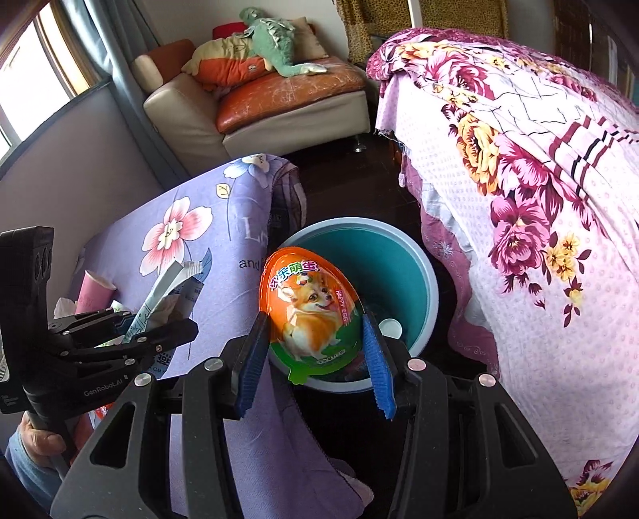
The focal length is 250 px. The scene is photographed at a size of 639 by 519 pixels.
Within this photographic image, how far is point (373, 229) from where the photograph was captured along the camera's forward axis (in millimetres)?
342

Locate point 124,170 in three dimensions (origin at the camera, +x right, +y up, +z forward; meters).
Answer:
(-0.800, 0.363, 0.742)

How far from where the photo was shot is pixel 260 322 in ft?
0.366

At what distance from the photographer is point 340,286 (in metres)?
0.123

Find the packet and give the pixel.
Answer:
[159,295]

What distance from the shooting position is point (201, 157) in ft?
3.123

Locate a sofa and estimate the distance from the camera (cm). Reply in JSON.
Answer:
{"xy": [279, 100], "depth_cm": 83.1}

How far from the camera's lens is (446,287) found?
0.657 m

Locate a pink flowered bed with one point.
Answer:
[538,223]

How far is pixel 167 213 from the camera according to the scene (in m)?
0.403

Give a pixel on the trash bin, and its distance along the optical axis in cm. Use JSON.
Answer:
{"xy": [399, 263], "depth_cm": 34.9}

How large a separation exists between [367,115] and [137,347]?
1.126m

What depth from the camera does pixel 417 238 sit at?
2.697 ft

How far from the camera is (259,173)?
402 mm

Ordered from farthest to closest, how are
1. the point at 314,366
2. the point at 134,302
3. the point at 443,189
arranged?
the point at 443,189
the point at 134,302
the point at 314,366

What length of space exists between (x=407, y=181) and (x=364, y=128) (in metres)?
0.528

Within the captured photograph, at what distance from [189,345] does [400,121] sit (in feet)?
1.875

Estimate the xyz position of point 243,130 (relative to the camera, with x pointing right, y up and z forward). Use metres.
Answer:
(-0.303, 0.527, 0.891)

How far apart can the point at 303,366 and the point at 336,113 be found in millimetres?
1030

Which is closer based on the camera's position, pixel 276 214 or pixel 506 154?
pixel 506 154

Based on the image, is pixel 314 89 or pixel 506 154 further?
pixel 314 89
